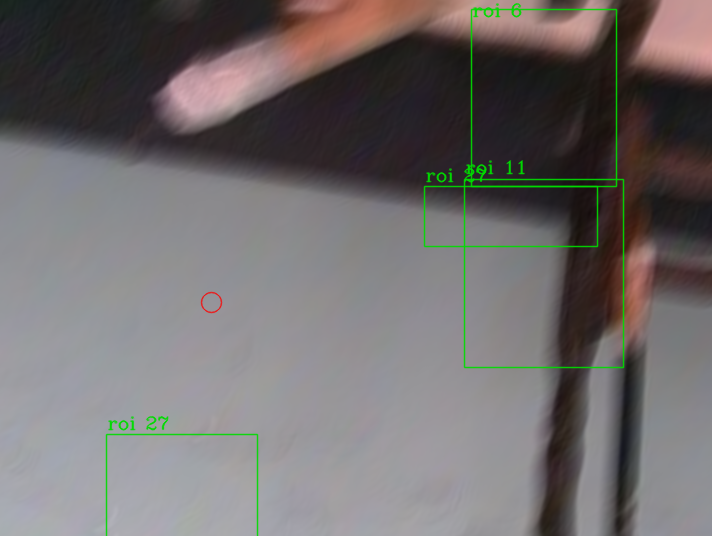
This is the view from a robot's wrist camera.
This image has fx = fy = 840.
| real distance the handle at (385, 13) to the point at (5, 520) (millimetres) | 337 |
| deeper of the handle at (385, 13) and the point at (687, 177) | point at (687, 177) |
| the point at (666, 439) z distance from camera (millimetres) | 439 |
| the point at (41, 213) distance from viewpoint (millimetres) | 493 |
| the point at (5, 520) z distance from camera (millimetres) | 423 |
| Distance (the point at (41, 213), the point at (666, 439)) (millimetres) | 372 |
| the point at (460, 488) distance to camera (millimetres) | 429 |
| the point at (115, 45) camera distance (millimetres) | 410 |
